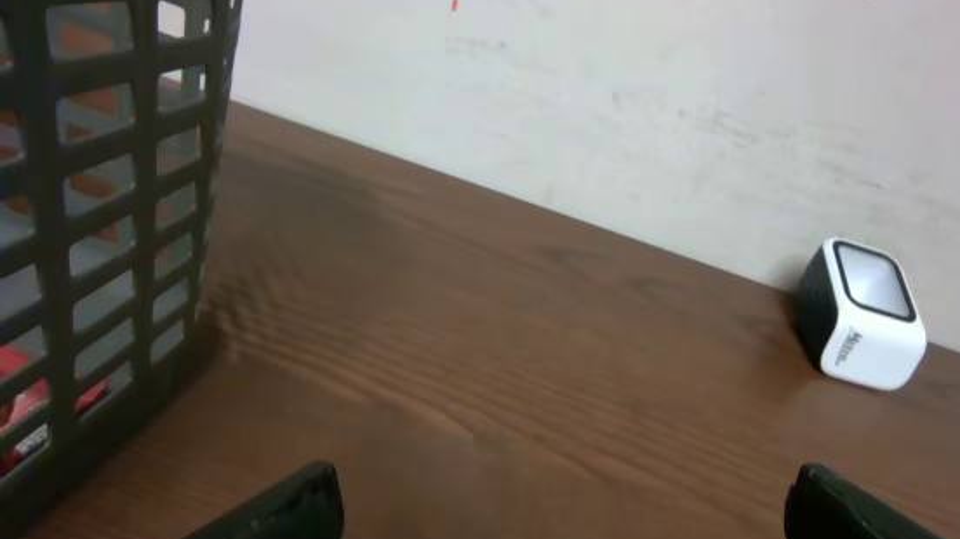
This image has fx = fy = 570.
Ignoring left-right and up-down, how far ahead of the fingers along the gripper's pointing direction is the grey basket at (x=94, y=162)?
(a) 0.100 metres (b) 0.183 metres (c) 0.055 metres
a
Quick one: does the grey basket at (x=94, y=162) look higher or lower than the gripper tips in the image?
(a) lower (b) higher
b
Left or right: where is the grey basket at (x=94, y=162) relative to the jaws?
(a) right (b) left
b
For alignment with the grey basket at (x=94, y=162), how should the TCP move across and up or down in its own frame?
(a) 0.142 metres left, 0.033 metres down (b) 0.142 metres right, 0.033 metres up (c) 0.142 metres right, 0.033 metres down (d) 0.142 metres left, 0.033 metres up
d
